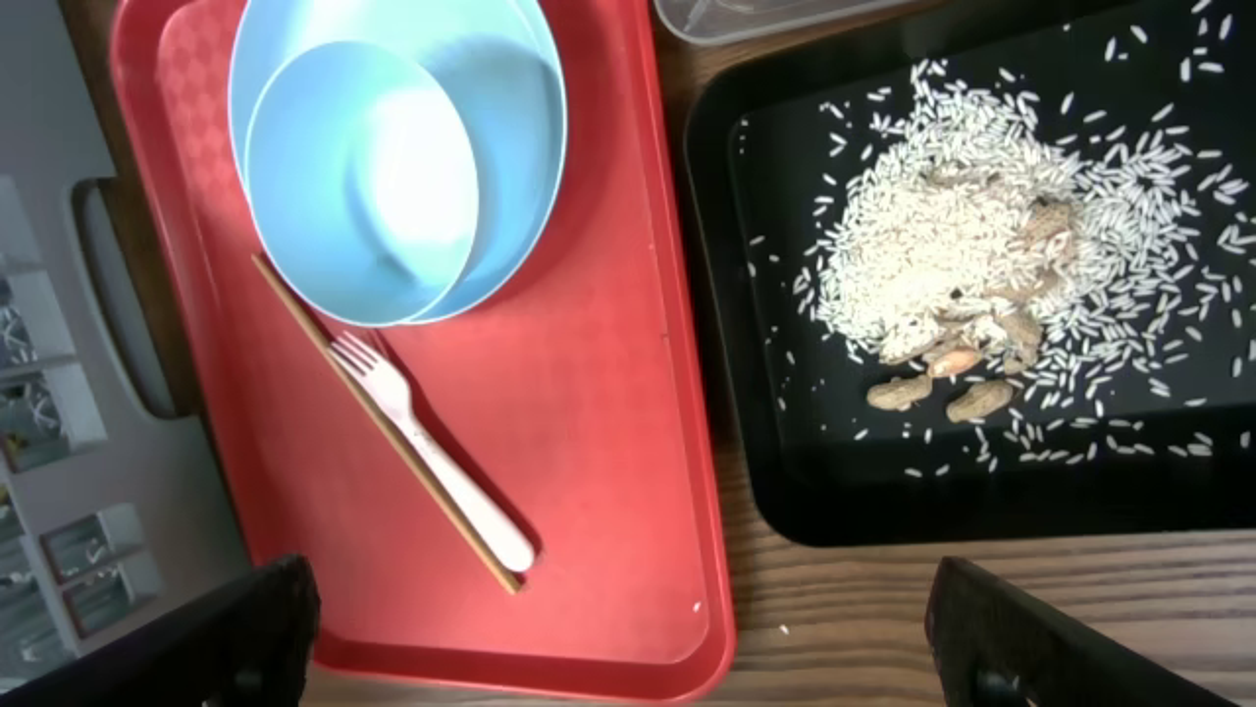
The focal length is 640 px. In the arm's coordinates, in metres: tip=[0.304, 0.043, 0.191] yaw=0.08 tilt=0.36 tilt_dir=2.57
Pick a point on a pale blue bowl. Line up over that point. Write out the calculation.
Pale blue bowl: pixel (360, 160)
Going straight down, the gripper lands at: (749, 346)
Error right in the image ≈ -0.199 m
Error up in the image ≈ 0.081 m
Image right, in the arm's axes = (cos(yaw), sin(yaw)) = (cos(0.08), sin(0.08)) = (0.997, 0.080)
Image up, in the arm's axes = (-sin(yaw), cos(yaw)) = (-0.080, 0.997)
Move = error right × image right + error up × image up = -0.199 × (0.997, 0.080) + 0.081 × (-0.080, 0.997) = (-0.205, 0.065) m
Target = tip + move = (0.304, 0.043) + (-0.205, 0.065) = (0.099, 0.108) m
Length of the move = √((-0.205)² + 0.065²) = 0.215 m
Already lined up (within 0.02 m)? 0.215 ≥ 0.02, so no
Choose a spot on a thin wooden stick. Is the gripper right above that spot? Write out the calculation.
Thin wooden stick: pixel (311, 330)
Going straight down, the gripper lands at: (749, 346)
Error right in the image ≈ -0.240 m
Error up in the image ≈ -0.009 m, after correcting for the viewing angle (in raw pixels, the point is above the landing spot)
Image right, in the arm's axes = (cos(yaw), sin(yaw)) = (cos(0.08), sin(0.08)) = (0.997, 0.080)
Image up, in the arm's axes = (-sin(yaw), cos(yaw)) = (-0.080, 0.997)
Move = error right × image right + error up × image up = -0.240 × (0.997, 0.080) + (-0.009) × (-0.080, 0.997) = (-0.239, -0.028) m
Target = tip + move = (0.304, 0.043) + (-0.239, -0.028) = (0.065, 0.015) m
Length of the move = √((-0.239)² + (-0.028)²) = 0.241 m
Lined up (within 0.02 m)? 0.241 ≥ 0.02, so no
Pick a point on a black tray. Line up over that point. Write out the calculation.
Black tray: pixel (835, 491)
Going straight down, the gripper lands at: (749, 346)
Error right in the image ≈ 0.039 m
Error up in the image ≈ -0.066 m
Image right, in the arm's axes = (cos(yaw), sin(yaw)) = (cos(0.08), sin(0.08)) = (0.997, 0.080)
Image up, in the arm's axes = (-sin(yaw), cos(yaw)) = (-0.080, 0.997)
Move = error right × image right + error up × image up = 0.039 × (0.997, 0.080) + (-0.066) × (-0.080, 0.997) = (0.044, -0.063) m
Target = tip + move = (0.304, 0.043) + (0.044, -0.063) = (0.348, -0.020) m
Length of the move = √(0.044² + (-0.063)²) = 0.077 m
Already lined up (within 0.02 m)? 0.077 ≥ 0.02, so no
